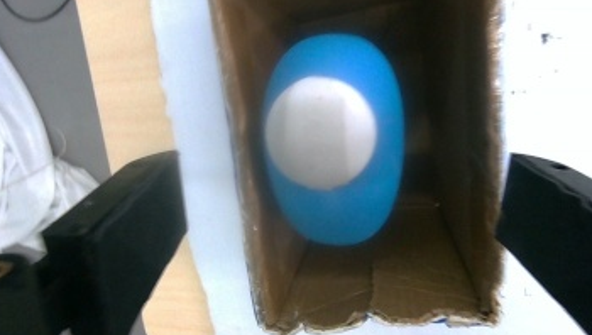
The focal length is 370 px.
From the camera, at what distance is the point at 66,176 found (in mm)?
1116

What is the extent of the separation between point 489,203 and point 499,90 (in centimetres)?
4.0

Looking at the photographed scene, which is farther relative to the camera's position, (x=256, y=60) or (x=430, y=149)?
(x=430, y=149)

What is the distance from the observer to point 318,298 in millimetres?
168

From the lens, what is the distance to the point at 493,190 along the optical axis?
5.03 inches

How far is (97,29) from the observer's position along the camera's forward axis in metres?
0.345

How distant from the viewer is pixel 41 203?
1.116m

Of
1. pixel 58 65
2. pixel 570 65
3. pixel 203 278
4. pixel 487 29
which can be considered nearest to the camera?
pixel 487 29

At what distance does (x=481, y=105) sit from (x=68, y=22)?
4.086 feet

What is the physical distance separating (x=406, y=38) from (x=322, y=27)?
0.062 metres

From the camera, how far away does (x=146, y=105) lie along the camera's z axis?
13.69 inches

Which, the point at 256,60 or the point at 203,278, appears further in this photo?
the point at 203,278

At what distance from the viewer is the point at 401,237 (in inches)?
8.33

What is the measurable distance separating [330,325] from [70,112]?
120.5cm

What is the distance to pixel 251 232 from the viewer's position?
0.154 m

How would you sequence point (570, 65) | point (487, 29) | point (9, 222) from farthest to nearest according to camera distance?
1. point (9, 222)
2. point (570, 65)
3. point (487, 29)

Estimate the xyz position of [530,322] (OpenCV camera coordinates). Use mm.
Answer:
(191, 126, 296)

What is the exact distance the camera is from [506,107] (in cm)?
26.8

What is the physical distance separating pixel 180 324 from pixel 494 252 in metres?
0.337

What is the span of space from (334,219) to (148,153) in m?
0.270

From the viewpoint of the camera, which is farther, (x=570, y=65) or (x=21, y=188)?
(x=21, y=188)

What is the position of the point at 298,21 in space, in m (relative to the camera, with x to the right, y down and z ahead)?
(0.002, -0.103, 0.256)

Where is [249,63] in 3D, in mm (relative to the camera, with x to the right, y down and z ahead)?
(-20, -45, 157)
